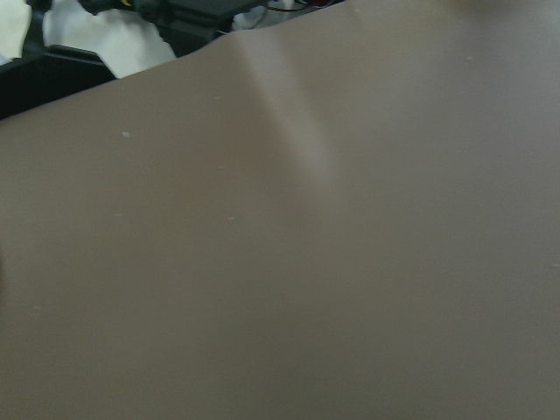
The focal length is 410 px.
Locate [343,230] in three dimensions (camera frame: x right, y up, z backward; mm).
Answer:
(64, -19, -415)

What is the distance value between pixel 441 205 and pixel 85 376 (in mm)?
396

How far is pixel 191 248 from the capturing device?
0.43m

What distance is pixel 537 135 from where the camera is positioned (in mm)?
421

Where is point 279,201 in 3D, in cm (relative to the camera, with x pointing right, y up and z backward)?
(-0.1, 1.1, -43.1)

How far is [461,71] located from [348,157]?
0.16 metres

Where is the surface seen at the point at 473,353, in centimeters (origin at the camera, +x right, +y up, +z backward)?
(17.7, -13.0, -37.2)

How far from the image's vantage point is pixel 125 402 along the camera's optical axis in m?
0.39

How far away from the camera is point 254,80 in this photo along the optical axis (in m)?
0.47

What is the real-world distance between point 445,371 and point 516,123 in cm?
26.3

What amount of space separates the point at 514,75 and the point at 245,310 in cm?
38.2

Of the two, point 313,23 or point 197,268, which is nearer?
point 197,268

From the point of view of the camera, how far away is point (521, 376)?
0.36 m

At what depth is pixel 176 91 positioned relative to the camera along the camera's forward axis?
18.96 inches

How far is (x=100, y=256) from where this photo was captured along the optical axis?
436 millimetres

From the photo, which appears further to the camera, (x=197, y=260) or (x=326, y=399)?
(x=197, y=260)

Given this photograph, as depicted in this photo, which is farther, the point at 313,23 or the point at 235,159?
the point at 313,23

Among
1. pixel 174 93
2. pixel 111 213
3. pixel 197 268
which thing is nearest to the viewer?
pixel 197 268

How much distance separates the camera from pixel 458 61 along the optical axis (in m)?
0.45

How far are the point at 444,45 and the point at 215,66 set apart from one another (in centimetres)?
26.5

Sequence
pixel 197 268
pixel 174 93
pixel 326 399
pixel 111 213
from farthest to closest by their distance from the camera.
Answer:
pixel 174 93 → pixel 111 213 → pixel 197 268 → pixel 326 399

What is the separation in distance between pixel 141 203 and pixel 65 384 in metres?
0.20

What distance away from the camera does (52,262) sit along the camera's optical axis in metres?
0.44
